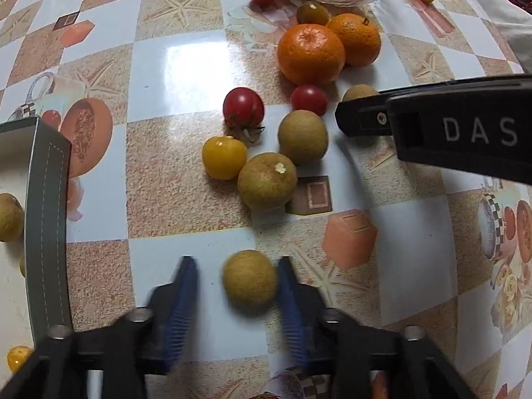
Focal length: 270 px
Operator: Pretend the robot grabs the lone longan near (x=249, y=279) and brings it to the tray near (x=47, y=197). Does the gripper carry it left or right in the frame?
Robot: left
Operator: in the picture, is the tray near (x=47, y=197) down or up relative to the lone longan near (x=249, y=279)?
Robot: up
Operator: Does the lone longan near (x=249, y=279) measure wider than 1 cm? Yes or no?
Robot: Yes.
